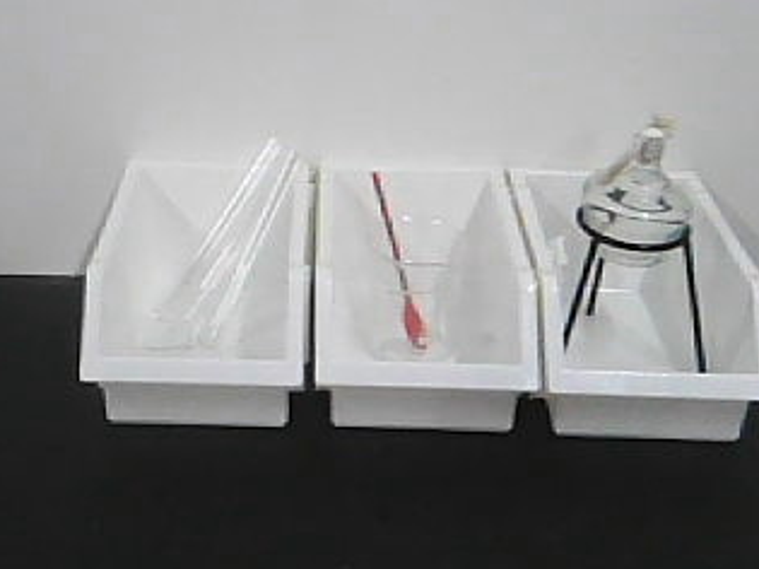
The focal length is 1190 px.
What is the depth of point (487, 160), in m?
0.986
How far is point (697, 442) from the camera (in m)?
0.845
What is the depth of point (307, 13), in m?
0.948
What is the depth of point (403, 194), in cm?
99.4
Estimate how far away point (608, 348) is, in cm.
94.4
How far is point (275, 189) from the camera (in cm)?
97.5
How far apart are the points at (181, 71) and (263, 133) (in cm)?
8.6
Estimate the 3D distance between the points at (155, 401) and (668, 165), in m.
0.468
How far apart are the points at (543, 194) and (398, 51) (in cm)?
16.9
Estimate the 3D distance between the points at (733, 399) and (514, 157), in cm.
27.2
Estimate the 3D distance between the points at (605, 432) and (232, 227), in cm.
34.4
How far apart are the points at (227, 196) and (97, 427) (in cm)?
23.4
